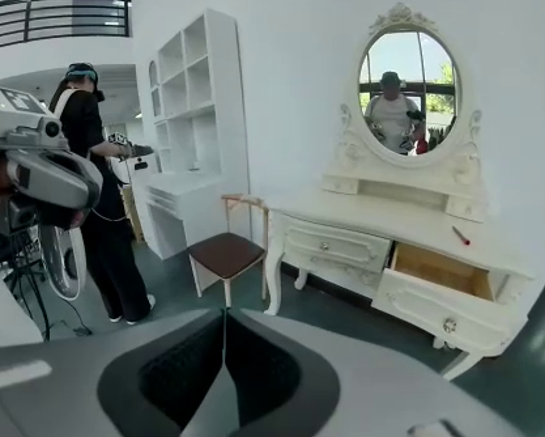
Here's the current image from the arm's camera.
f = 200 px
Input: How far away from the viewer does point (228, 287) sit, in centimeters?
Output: 93.0 centimeters
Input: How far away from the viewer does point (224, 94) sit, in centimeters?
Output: 108.3 centimeters
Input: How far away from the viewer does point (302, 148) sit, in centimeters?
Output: 111.2 centimeters
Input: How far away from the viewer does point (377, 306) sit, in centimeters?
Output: 49.5 centimeters
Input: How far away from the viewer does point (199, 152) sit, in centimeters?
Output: 158.8 centimeters
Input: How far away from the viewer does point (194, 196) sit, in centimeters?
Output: 106.0 centimeters
